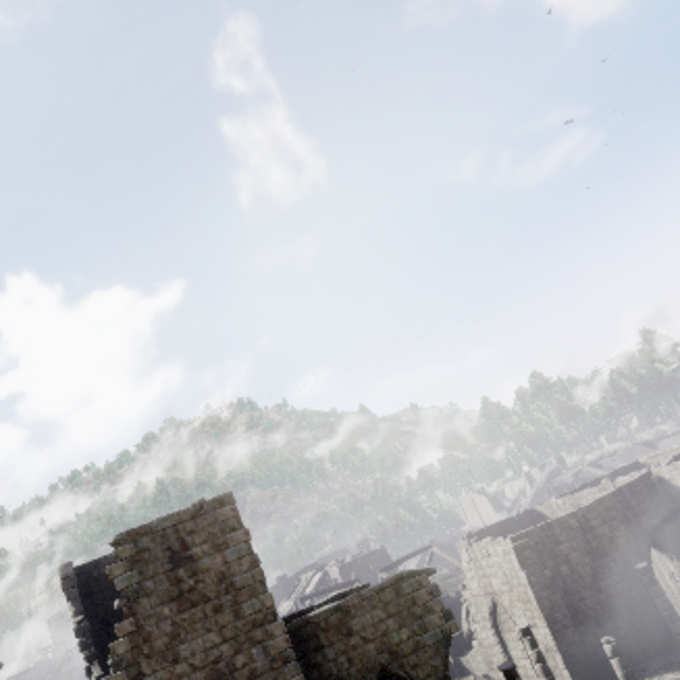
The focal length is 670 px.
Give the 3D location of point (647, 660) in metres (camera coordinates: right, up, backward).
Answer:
(13.39, -14.69, -33.68)

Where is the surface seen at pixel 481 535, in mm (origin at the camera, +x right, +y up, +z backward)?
(8163, -12342, -43961)

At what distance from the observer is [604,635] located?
33.6 m

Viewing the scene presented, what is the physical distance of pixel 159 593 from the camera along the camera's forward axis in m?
19.9

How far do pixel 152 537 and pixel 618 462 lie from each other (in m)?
72.2

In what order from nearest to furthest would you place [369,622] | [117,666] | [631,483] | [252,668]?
[117,666]
[252,668]
[369,622]
[631,483]

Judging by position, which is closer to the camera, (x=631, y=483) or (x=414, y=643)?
(x=414, y=643)

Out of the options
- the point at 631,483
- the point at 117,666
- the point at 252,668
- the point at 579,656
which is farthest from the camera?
the point at 631,483

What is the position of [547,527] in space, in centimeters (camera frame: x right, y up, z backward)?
(951, -919, -3478)

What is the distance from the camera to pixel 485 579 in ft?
118

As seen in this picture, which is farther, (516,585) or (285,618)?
(516,585)

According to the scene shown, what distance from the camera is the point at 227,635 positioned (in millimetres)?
20153

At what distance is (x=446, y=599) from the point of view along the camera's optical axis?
48704 mm

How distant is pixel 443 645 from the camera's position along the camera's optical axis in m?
23.5

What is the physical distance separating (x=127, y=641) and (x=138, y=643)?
12.6 inches

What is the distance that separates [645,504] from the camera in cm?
3767

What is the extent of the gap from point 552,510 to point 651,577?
13250 mm

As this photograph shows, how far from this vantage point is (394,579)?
23.8 metres

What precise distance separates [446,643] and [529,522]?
2396 centimetres

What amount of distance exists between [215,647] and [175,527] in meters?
3.73

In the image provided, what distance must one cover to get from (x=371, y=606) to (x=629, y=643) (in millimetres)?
16741

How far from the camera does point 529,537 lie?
34.1 metres
